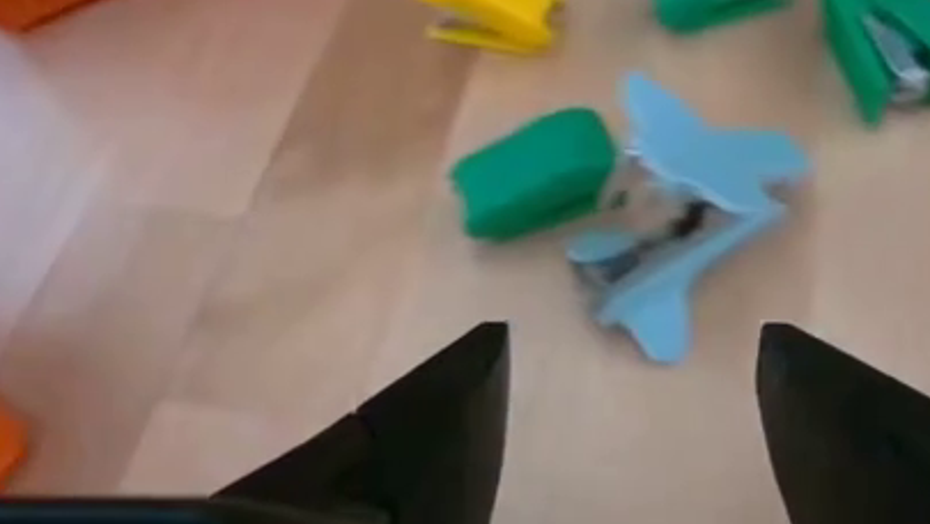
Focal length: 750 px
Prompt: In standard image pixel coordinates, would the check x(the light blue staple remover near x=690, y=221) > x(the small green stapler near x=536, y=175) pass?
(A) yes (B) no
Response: (A)

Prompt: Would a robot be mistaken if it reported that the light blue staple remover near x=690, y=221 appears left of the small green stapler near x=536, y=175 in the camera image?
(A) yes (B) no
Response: (A)

